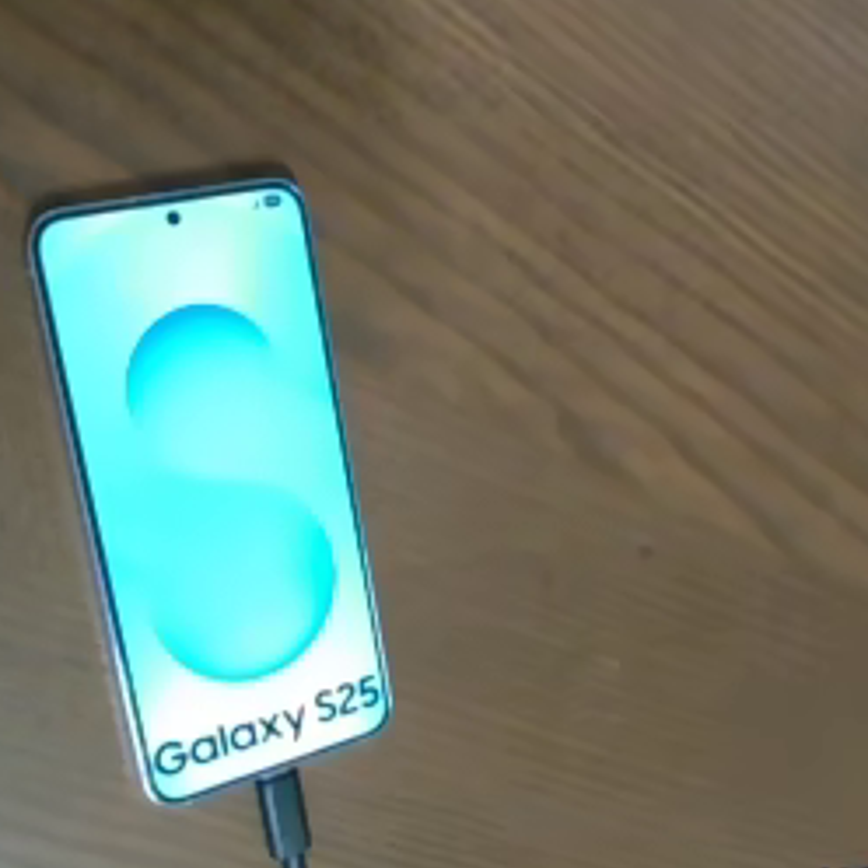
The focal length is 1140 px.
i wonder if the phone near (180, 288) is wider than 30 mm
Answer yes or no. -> yes
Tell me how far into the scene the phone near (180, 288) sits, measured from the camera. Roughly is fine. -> approximately 269 mm
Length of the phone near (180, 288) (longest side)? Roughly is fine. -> approximately 144 mm
